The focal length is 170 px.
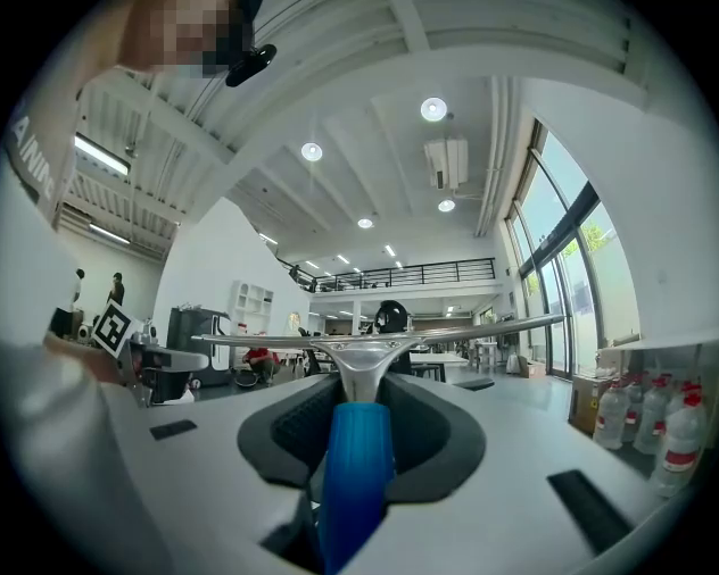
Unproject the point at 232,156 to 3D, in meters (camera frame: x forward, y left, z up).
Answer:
(1.282, 1.306, 1.347)

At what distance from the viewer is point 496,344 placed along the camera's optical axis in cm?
375.6

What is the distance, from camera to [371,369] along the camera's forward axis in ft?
0.317

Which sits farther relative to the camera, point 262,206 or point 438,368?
point 262,206

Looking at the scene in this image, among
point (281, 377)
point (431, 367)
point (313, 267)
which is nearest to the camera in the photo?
point (431, 367)

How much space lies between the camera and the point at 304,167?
475.3 centimetres

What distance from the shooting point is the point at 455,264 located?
18.202 feet

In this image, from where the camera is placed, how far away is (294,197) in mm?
5604

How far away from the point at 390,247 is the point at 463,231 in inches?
112.37

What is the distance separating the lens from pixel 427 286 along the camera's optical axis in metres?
5.592

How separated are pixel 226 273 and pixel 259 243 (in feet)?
4.233

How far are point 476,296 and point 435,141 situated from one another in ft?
15.537

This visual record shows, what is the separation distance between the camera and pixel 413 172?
4.529 m

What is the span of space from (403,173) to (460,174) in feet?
5.538

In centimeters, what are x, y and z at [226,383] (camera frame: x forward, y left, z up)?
(195.6, 193.4, -139.1)

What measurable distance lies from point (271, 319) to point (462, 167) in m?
6.372

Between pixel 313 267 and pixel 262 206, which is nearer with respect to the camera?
pixel 262 206

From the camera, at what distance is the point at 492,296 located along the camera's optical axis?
16.362 ft

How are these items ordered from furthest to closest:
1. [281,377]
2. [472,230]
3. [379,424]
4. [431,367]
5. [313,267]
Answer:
[313,267]
[472,230]
[281,377]
[431,367]
[379,424]

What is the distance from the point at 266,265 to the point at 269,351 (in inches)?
98.62

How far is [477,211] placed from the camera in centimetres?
515.3

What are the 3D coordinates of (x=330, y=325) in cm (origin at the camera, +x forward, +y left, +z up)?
(672.9, 115.9, -152.2)

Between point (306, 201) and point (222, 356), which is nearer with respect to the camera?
point (222, 356)
